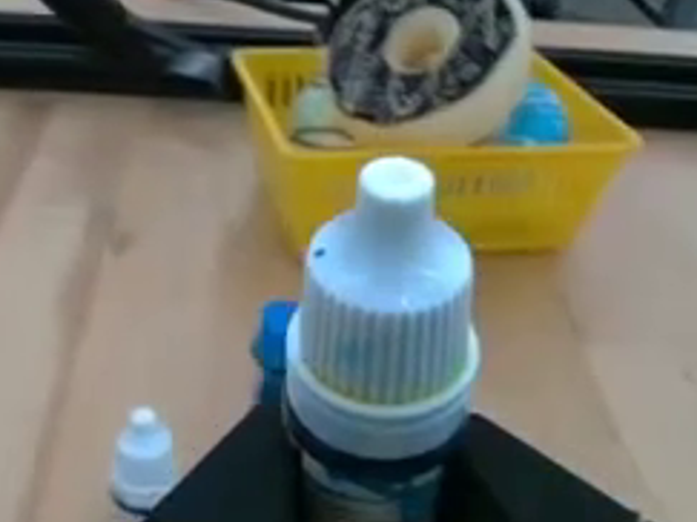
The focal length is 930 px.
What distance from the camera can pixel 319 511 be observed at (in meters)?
0.095

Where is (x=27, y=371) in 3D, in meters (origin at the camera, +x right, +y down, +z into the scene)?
(-0.111, 0.038, 0.309)

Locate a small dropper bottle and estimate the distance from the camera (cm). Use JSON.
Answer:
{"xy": [380, 377], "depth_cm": 8.4}

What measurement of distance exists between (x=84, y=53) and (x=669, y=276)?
0.324 meters

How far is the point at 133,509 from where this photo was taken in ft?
0.781

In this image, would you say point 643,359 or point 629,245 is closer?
point 643,359

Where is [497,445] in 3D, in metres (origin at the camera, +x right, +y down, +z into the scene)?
(0.015, 0.018, 0.094)

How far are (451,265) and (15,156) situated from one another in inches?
15.52

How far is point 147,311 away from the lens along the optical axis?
34.7cm

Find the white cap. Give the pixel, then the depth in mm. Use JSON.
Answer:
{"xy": [388, 308], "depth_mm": 82}

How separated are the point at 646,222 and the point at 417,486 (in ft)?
1.253

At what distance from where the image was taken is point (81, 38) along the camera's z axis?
0.500 meters

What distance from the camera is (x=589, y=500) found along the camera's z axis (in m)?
0.081

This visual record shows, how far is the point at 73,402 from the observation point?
0.982ft

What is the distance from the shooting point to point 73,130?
0.467m

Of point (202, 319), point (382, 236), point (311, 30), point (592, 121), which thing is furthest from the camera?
point (311, 30)

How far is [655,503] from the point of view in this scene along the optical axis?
0.294 m

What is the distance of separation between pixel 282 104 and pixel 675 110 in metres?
0.253

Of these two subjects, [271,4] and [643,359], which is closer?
[643,359]

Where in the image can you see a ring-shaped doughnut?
[423,50]
